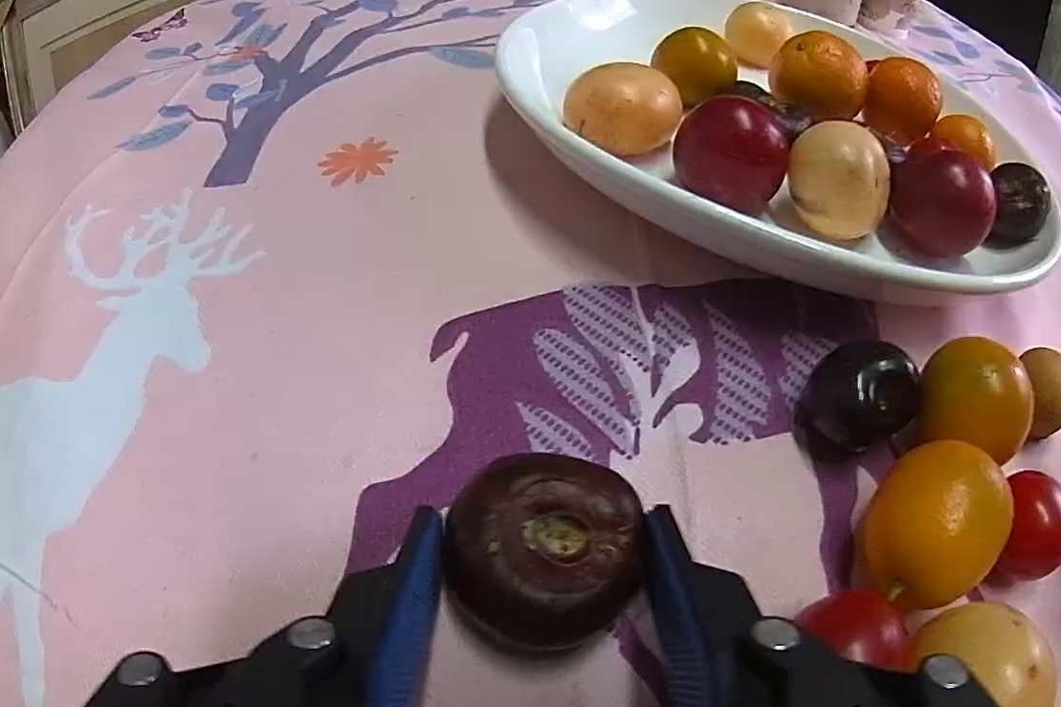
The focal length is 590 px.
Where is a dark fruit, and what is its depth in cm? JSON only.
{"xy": [541, 544], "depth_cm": 10.9}
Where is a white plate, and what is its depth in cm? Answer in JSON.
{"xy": [551, 44], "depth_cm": 23.4}
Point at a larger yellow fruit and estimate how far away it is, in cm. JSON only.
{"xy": [934, 527], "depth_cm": 9.9}
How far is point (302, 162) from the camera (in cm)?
22.2
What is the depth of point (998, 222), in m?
0.174
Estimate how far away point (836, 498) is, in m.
0.134
